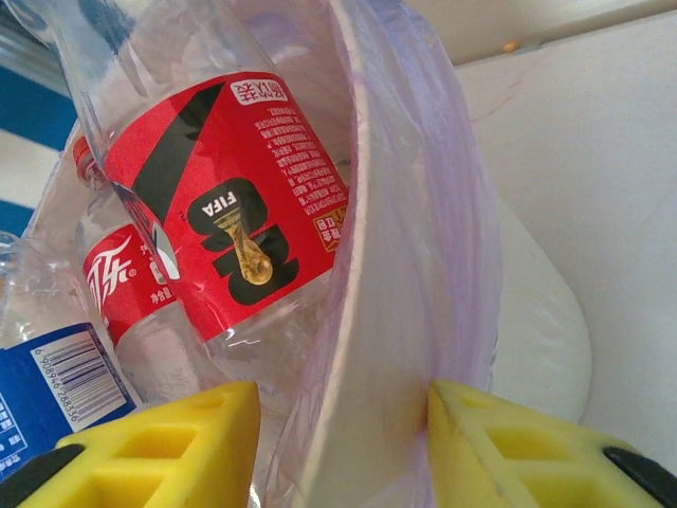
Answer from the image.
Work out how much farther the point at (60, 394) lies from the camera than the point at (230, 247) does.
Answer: around 1.2 inches
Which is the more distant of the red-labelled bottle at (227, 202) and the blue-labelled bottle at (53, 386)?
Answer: the blue-labelled bottle
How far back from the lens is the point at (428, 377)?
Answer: around 3.9 inches
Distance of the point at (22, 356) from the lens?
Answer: around 6.1 inches
